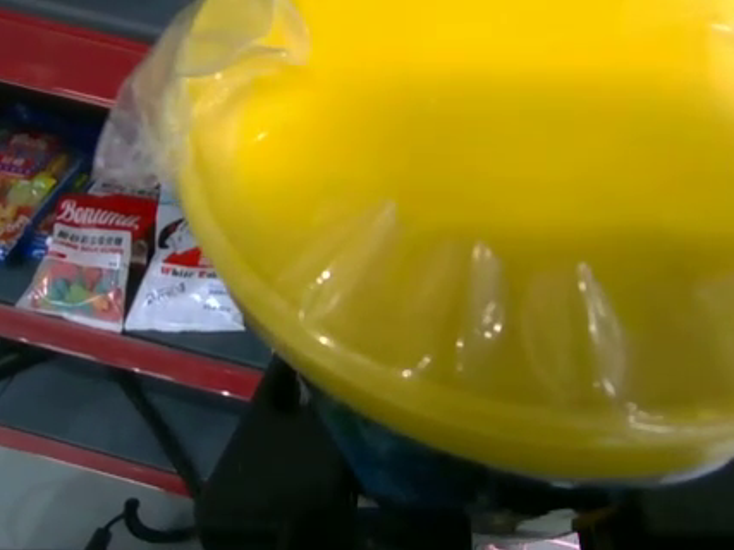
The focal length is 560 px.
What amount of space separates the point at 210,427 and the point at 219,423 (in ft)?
0.051

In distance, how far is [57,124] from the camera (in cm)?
83.5

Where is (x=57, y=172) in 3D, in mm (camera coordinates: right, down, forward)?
(-414, -138, 788)

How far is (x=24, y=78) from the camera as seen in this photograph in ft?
1.143

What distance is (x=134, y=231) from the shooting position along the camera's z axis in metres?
0.723

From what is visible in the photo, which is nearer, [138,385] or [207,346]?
[207,346]

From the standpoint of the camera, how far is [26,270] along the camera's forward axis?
72.6 cm

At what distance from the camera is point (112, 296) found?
0.700m

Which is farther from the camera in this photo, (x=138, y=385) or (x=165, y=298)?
(x=138, y=385)

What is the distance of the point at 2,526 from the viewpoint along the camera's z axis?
1015 mm

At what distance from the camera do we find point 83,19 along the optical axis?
0.331 m

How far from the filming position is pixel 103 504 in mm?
1031

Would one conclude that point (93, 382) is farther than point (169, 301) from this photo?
Yes

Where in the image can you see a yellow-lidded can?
[549, 179]

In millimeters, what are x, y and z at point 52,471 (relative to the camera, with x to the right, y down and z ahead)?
(-558, 351, 1055)

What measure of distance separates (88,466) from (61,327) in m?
0.449

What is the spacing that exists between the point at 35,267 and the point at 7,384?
1.521 ft

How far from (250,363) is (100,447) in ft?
1.669
